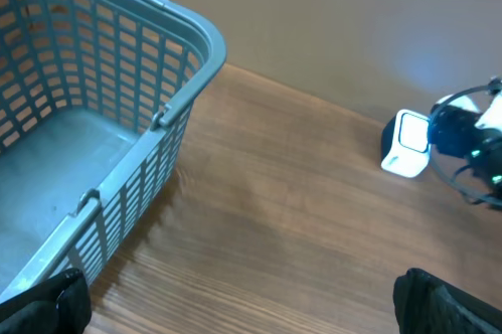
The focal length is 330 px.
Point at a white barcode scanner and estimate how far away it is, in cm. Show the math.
Location: (403, 139)
Edges: (405, 110), (405, 176)
Size in the image = 176 - 110 = 66 px
Physical size ≈ 14.6 cm
Distance from the camera = focal length × physical size / size in the image = 330 × 14.6 / 66 = 73.0 cm
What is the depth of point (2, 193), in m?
0.490
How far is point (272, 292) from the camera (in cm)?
51.8
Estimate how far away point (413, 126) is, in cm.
71.0
